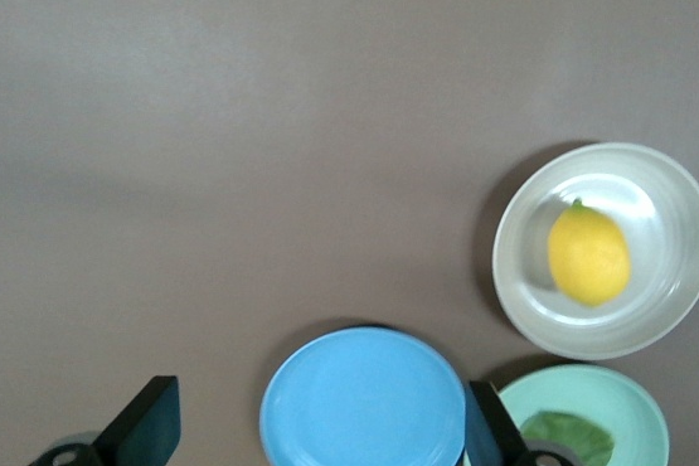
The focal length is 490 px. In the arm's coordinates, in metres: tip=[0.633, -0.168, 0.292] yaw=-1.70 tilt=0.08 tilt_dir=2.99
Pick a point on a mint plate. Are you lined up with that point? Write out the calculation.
Mint plate: at (636, 402)
Going straight down, the gripper lands at: (343, 235)
Offset right in the picture ≈ 0.279 m
Offset up in the picture ≈ -0.167 m
Picture right, in the arm's axes = (cos(yaw), sin(yaw)) = (cos(-1.70), sin(-1.70)) = (-0.129, -0.992)
Picture up, in the arm's axes = (-sin(yaw), cos(yaw)) = (0.992, -0.129)
Move = offset right · picture right + offset up · picture up = 0.279 · (-0.129, -0.992) + (-0.167) · (0.992, -0.129) = (-0.202, -0.255) m
Target = tip + move = (0.633, -0.168) + (-0.202, -0.255) = (0.431, -0.423) m
Distance to move = √((-0.202)² + (-0.255)²) = 0.325 m
Lined up (within 0.02 m)? 0.325 ≥ 0.02, so no
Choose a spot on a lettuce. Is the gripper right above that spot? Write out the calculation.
Lettuce: at (572, 436)
Going straight down, the gripper lands at: (343, 235)
Offset right in the picture ≈ 0.222 m
Offset up in the picture ≈ -0.207 m
Picture right, in the arm's axes = (cos(yaw), sin(yaw)) = (cos(-1.70), sin(-1.70)) = (-0.129, -0.992)
Picture up, in the arm's axes = (-sin(yaw), cos(yaw)) = (0.992, -0.129)
Move = offset right · picture right + offset up · picture up = 0.222 · (-0.129, -0.992) + (-0.207) · (0.992, -0.129) = (-0.234, -0.194) m
Target = tip + move = (0.633, -0.168) + (-0.234, -0.194) = (0.399, -0.362) m
Distance to move = √((-0.234)² + (-0.194)²) = 0.304 m
Lined up (within 0.02 m)? 0.304 ≥ 0.02, so no
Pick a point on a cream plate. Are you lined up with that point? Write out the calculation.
Cream plate: at (673, 289)
Going straight down, the gripper lands at: (343, 235)
Offset right in the picture ≈ 0.303 m
Offset up in the picture ≈ -0.054 m
Picture right, in the arm's axes = (cos(yaw), sin(yaw)) = (cos(-1.70), sin(-1.70)) = (-0.129, -0.992)
Picture up, in the arm's axes = (-sin(yaw), cos(yaw)) = (0.992, -0.129)
Move = offset right · picture right + offset up · picture up = 0.303 · (-0.129, -0.992) + (-0.054) · (0.992, -0.129) = (-0.093, -0.294) m
Target = tip + move = (0.633, -0.168) + (-0.093, -0.294) = (0.540, -0.462) m
Distance to move = √((-0.093)² + (-0.294)²) = 0.308 m
Lined up (within 0.02 m)? 0.308 ≥ 0.02, so no
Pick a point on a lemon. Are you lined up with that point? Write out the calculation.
Lemon: at (588, 256)
Going straight down, the gripper lands at: (343, 235)
Offset right in the picture ≈ 0.201 m
Offset up in the picture ≈ -0.010 m
Picture right, in the arm's axes = (cos(yaw), sin(yaw)) = (cos(-1.70), sin(-1.70)) = (-0.129, -0.992)
Picture up, in the arm's axes = (-sin(yaw), cos(yaw)) = (0.992, -0.129)
Move = offset right · picture right + offset up · picture up = 0.201 · (-0.129, -0.992) + (-0.010) · (0.992, -0.129) = (-0.036, -0.198) m
Target = tip + move = (0.633, -0.168) + (-0.036, -0.198) = (0.597, -0.366) m
Distance to move = √((-0.036)² + (-0.198)²) = 0.201 m
Lined up (within 0.02 m)? 0.201 ≥ 0.02, so no
